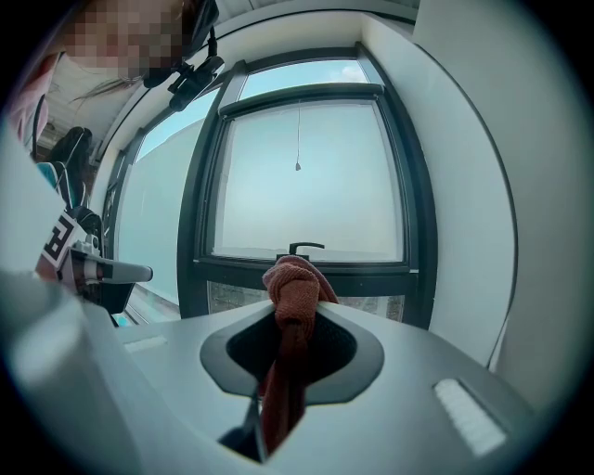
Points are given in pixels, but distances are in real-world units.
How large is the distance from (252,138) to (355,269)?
0.745 meters

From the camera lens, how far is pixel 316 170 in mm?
536

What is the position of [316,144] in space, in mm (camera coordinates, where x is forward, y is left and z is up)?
(547, -80, 387)

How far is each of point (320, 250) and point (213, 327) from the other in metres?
0.468

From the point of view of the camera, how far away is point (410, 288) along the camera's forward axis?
375 mm

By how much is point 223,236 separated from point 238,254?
0.393ft

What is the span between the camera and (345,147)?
1.713 ft

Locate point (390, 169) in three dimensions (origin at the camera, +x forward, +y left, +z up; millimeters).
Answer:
(468, -366, 253)

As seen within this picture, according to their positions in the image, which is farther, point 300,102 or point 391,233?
point 300,102

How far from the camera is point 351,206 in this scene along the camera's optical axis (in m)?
0.500

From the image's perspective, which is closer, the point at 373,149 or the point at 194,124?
the point at 373,149

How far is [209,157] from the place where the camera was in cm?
55.4

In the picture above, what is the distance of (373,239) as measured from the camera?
0.476 m

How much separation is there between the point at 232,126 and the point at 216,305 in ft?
3.147

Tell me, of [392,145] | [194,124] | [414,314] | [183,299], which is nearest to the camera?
[414,314]

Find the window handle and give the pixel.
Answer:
(294, 249)

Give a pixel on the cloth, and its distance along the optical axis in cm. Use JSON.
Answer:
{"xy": [291, 288], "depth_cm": 8.6}

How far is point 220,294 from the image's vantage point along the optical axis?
1.943 feet

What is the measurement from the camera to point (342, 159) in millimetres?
520
